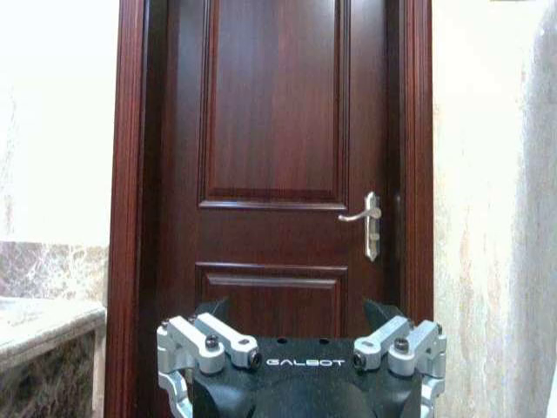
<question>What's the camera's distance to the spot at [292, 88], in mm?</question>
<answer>816 mm.</answer>
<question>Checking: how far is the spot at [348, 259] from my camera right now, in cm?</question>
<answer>Approximately 78.3 cm.</answer>
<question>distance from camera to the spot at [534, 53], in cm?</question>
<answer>I'd estimate 69.0 cm.</answer>
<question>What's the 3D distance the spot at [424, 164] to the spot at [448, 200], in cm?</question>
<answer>approx 9.2 cm</answer>
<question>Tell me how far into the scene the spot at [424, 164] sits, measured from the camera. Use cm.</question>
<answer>Around 68.1 cm.</answer>
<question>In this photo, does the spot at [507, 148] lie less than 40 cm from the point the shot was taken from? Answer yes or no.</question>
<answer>No.</answer>
